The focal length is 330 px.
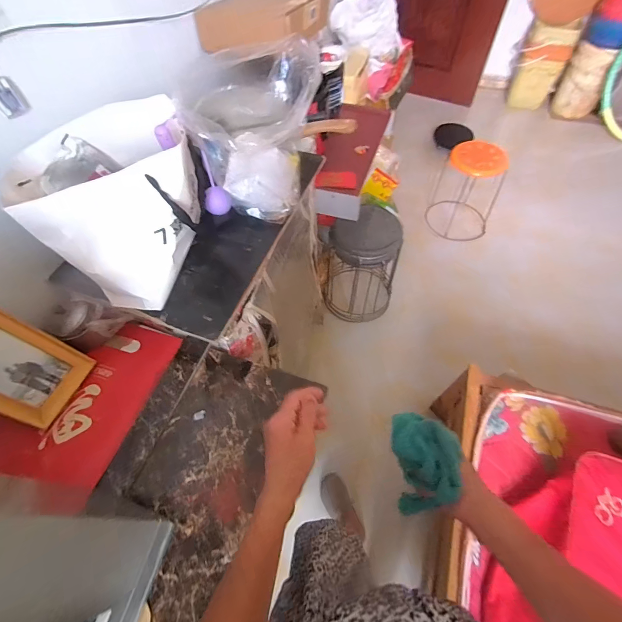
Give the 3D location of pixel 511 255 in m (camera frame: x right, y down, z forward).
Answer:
(1.175, -0.325, 1.953)

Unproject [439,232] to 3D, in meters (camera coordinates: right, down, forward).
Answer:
(0.728, -0.445, 1.890)

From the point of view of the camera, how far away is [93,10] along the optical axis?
65.5 cm

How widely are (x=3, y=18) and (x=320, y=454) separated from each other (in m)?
1.339

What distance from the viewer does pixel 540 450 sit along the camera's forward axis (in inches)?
36.85

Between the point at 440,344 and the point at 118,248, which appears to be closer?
the point at 118,248

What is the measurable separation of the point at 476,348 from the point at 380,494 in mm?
709

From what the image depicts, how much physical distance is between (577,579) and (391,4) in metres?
1.896

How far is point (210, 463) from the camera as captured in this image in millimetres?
584

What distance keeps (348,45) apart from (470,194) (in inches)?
38.36

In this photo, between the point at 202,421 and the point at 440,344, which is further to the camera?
the point at 440,344

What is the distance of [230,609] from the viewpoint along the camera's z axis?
0.326 meters

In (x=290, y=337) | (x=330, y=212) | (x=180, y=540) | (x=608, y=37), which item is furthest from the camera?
(x=608, y=37)

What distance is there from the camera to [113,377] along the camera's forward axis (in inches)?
26.88

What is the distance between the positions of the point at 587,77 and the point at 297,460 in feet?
9.288

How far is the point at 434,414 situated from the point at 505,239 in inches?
45.75

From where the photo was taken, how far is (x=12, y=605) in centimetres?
29.7

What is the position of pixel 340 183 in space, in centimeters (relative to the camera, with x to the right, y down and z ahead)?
(10.0, -42.8, 112.4)

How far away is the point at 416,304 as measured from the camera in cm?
158.9

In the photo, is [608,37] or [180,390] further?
[608,37]

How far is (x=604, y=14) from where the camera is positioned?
1.831m

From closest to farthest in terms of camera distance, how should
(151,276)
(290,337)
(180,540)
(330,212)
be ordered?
(180,540) → (151,276) → (330,212) → (290,337)

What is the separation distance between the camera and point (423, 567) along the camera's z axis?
1044 mm
